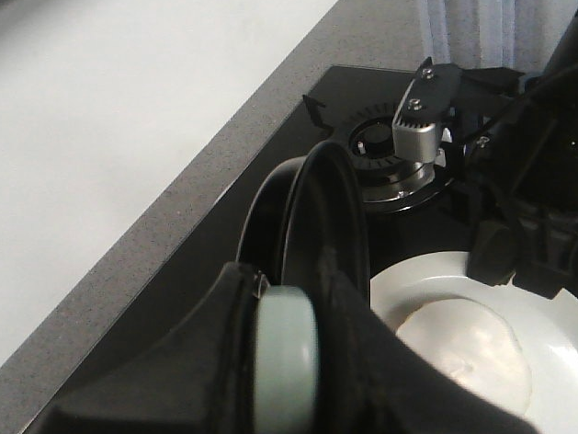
viewer distance to point (545, 379) (mm) = 334
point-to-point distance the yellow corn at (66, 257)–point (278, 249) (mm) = No yellow corn visible.
the pan z distance from camera (mm) = 231
far object the plate at (409, 276) vs point (485, 406) = plate at (409, 276)
estimated depth of point (165, 44) (mm) = 571
